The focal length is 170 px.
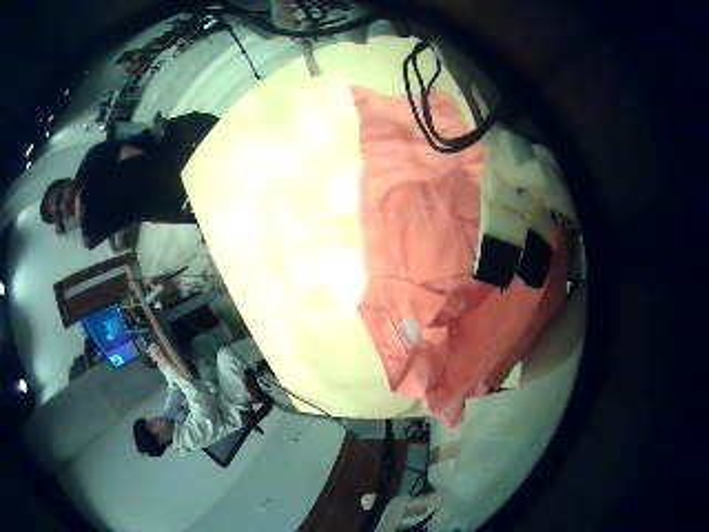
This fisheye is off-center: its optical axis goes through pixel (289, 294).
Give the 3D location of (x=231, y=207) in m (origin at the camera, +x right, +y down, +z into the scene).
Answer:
(-0.115, -0.173, 0.293)

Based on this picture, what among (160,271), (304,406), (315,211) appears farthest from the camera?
(160,271)

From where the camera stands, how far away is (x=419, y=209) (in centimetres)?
14.3

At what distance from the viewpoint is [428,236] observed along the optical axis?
14.6cm

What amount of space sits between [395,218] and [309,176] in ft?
0.442

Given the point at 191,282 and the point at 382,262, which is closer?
the point at 382,262

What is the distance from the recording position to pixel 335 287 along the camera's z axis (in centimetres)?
25.8

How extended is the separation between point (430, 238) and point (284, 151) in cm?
23.8

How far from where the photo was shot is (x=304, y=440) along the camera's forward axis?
4.574 ft

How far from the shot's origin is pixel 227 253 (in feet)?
1.135

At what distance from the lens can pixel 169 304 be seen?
1996 mm

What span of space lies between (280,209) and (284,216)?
0.54 inches

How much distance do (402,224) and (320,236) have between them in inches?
4.54

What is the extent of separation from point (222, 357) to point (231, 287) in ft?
2.542

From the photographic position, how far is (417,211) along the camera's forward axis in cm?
14.5

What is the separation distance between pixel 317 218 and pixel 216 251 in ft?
0.830

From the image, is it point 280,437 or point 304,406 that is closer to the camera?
point 304,406

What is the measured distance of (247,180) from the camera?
0.835ft

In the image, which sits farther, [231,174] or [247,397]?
[247,397]

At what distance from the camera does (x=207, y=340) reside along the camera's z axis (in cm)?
123.0

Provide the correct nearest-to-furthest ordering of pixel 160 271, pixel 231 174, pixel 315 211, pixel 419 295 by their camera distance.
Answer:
pixel 419 295 → pixel 315 211 → pixel 231 174 → pixel 160 271

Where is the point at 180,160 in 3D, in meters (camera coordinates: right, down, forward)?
(-0.625, -0.771, 0.661)

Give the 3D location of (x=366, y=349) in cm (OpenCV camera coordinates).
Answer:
(13.7, 9.7, 27.2)
